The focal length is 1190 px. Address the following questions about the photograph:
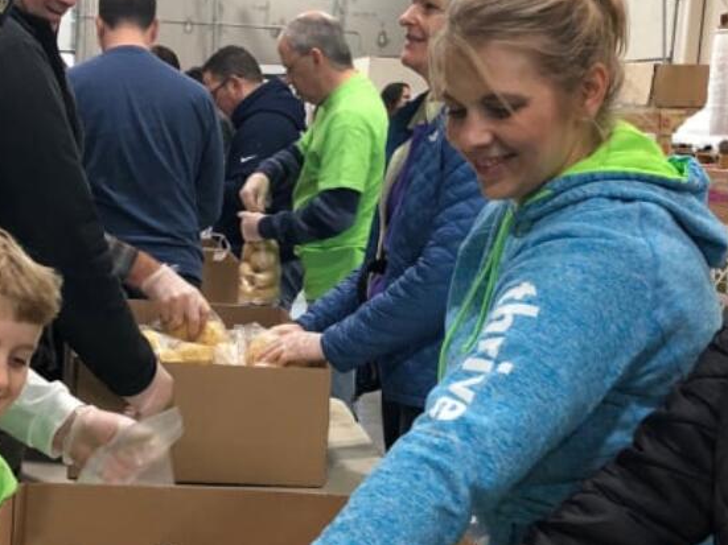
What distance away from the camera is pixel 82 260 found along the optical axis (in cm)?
206

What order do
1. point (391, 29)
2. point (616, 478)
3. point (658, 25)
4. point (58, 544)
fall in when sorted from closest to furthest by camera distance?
point (616, 478) → point (58, 544) → point (658, 25) → point (391, 29)

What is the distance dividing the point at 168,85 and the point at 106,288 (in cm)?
140

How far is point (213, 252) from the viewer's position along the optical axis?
454cm

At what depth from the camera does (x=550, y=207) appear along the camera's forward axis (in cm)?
134

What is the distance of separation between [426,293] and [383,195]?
51cm

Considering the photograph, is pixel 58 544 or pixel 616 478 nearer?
pixel 616 478

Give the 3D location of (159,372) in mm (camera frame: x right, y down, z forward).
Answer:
(-375, 183, 2142)

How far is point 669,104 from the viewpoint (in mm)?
7566

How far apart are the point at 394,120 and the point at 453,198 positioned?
1450 millimetres

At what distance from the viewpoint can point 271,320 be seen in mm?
3008

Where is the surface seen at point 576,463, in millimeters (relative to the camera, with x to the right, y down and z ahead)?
(233, 213, 1336)

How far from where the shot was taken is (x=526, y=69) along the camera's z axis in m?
1.38

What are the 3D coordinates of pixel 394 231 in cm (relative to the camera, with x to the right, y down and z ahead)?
(6, -9, 254)

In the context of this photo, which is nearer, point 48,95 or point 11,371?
point 11,371

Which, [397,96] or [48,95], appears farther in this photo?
[397,96]

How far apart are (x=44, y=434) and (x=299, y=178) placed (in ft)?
10.0

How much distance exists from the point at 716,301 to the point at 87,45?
13.6 m

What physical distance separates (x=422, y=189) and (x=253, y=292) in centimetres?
230

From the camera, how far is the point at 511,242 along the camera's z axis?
138 cm

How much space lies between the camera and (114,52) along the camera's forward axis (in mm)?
3439

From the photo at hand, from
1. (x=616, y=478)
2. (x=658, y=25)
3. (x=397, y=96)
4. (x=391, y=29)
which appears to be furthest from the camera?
(x=391, y=29)

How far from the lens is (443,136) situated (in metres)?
2.39
